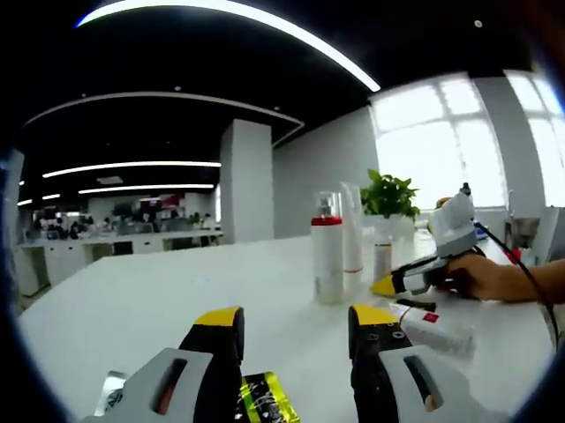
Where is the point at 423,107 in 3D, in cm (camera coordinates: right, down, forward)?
(169.2, -148.1, 161.3)

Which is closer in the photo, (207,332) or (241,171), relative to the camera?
(207,332)

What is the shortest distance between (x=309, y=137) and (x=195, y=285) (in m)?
3.477

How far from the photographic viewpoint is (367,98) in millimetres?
2206

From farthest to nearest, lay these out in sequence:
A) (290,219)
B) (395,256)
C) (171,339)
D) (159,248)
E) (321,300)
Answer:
1. (290,219)
2. (159,248)
3. (395,256)
4. (321,300)
5. (171,339)

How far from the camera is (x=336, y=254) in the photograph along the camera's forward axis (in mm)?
258

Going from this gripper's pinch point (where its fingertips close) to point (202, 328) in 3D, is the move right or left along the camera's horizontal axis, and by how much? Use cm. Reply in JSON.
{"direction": "left", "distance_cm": 4.2}

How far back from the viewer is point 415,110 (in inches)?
67.41

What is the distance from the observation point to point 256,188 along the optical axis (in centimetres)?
286.2

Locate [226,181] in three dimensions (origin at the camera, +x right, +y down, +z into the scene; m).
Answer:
(-1.046, -0.658, 2.832)

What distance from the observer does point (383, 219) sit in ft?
2.676

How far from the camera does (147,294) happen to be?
0.262m

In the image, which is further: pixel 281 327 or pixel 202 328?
pixel 281 327

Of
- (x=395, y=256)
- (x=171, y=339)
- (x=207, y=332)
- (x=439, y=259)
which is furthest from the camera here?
(x=395, y=256)

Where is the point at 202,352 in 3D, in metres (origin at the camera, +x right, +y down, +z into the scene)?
(-0.036, 0.052, 0.055)

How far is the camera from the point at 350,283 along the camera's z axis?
0.310 m

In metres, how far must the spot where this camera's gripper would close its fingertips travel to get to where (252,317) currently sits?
0.140

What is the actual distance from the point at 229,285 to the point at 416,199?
2.300 meters

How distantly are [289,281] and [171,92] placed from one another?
106.90 inches

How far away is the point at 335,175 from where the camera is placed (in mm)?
2852

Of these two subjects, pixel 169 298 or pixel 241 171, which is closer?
pixel 169 298

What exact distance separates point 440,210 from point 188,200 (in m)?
5.431

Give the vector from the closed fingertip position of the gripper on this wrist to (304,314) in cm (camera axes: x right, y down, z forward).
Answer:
(2.0, 7.5, 11.2)

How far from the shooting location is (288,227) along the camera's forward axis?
386.8 centimetres

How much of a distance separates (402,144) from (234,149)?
2421mm

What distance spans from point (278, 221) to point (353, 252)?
12.642 ft

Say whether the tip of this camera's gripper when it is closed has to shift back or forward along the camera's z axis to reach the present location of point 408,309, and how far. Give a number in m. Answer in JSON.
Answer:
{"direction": "forward", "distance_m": 0.031}
